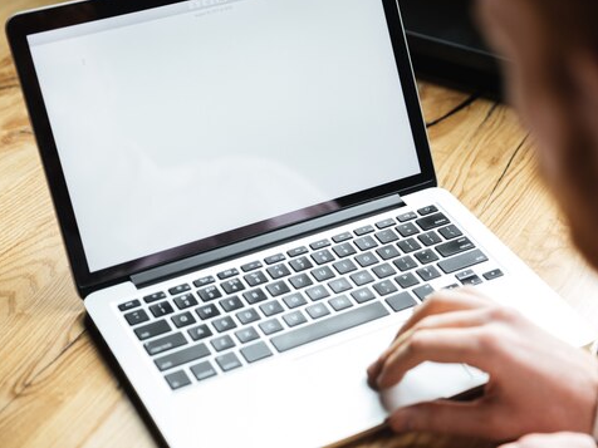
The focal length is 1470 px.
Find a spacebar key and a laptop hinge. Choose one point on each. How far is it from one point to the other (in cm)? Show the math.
Spacebar key: at (329, 326), depth ~ 110.4 cm
Laptop hinge: at (265, 241), depth ~ 117.6 cm
Offset in the image plane ~ 8.1 cm
Depth offset = 117.6 - 110.4 = 7.2 cm
Total distance = sqrt(offset in the image plane**2 + depth offset**2) = sqrt(8.1**2 + 7.2**2) = 10.8 cm
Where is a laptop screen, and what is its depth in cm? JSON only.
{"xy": [224, 111], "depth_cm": 117.4}
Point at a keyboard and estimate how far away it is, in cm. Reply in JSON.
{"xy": [303, 295], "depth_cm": 112.9}
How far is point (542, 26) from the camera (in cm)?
84.0
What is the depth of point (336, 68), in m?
1.212
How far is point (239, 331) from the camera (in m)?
1.095
